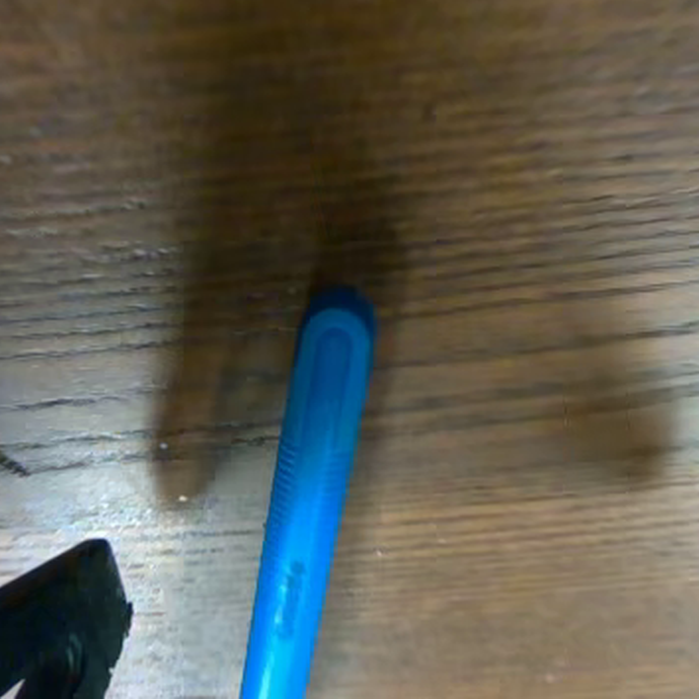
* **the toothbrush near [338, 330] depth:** 8.3cm
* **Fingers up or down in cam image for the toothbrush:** Up
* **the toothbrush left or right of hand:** Left
